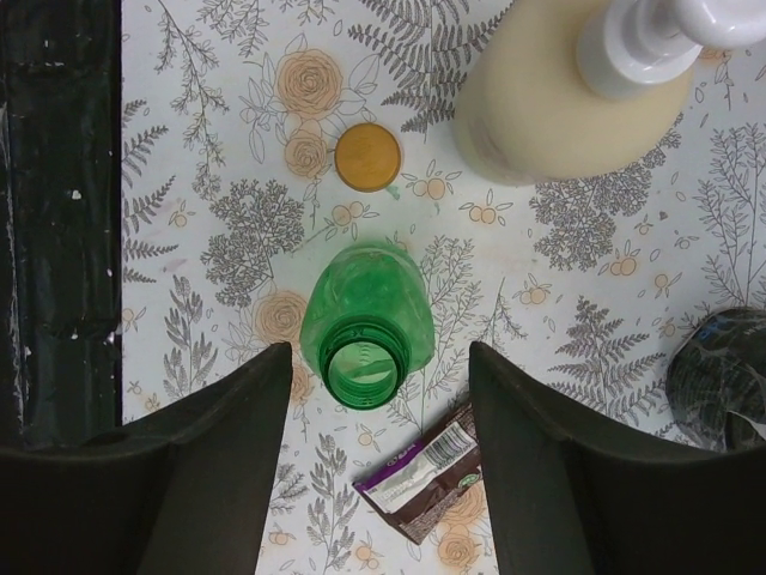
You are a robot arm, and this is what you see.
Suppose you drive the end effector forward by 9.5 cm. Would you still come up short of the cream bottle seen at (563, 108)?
No.
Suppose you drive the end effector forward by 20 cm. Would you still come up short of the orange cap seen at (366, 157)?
No.
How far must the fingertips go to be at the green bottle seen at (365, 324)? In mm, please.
13
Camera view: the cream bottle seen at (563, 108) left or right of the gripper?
right
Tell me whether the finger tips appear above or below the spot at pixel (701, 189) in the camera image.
Below.
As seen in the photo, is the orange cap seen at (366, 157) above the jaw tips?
Yes.
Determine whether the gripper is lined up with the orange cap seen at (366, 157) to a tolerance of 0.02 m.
No.
